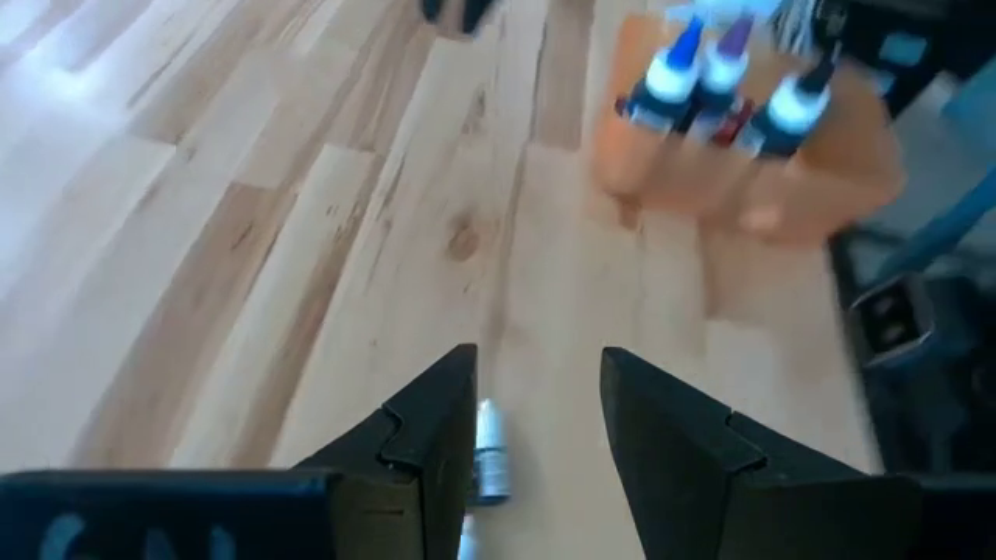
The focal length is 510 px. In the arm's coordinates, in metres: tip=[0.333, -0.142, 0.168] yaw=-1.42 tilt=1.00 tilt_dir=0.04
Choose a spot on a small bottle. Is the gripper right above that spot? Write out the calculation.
Small bottle: pixel (489, 470)
Where the gripper would land: (464, 525)
Offset right in the picture ≈ 0.008 m
Offset up in the picture ≈ 0.020 m
Picture right, in the arm's axes = (cos(yaw), sin(yaw)) = (cos(-1.42), sin(-1.42)) = (0.150, -0.989)
Picture up, in the arm's axes = (-sin(yaw), cos(yaw)) = (0.989, 0.150)
Move = offset right × picture right + offset up × picture up = 0.008 × (0.150, -0.989) + 0.020 × (0.989, 0.150) = (0.021, -0.005) m
Target = tip + move = (0.333, -0.142) + (0.021, -0.005) = (0.354, -0.147) m
Distance to move = √(0.021² + (-0.005)²) = 0.022 m
Lined up (within 0.02 m)? 0.022 ≥ 0.02, so no
